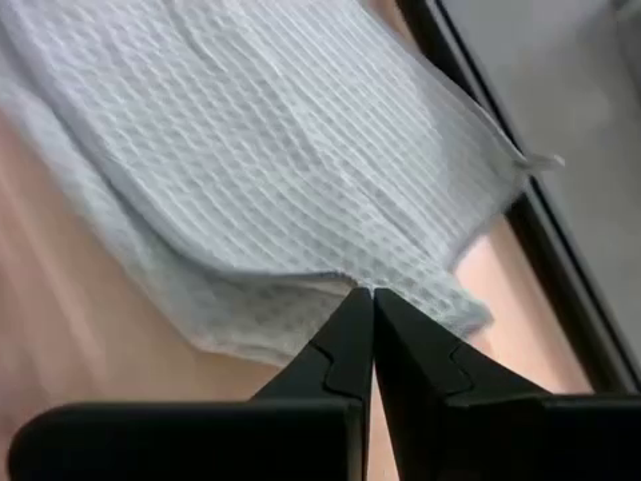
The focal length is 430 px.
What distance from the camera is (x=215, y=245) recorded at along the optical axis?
0.169 meters

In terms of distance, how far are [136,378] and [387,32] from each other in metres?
0.222

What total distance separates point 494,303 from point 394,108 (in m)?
0.117

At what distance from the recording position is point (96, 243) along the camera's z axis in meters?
0.160

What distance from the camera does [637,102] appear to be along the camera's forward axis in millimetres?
2041

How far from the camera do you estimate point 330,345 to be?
0.244ft

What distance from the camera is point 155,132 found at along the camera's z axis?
17.7cm

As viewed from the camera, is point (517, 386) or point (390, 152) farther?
point (390, 152)

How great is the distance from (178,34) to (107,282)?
116 millimetres

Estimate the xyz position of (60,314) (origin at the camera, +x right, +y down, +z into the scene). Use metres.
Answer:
(-0.087, 0.025, 0.149)

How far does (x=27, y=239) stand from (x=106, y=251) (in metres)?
0.025

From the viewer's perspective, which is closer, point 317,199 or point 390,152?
point 317,199

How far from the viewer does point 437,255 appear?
0.212 meters

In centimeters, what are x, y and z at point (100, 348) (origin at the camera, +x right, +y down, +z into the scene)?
(-7.4, 3.7, 15.0)

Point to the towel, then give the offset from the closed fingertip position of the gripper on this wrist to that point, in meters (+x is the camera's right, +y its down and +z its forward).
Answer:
[274, 147], offset (-0.035, -0.060, 0.087)

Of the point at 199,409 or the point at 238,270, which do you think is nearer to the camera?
the point at 199,409

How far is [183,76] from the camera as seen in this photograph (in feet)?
0.627

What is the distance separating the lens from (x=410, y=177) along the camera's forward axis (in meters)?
0.224
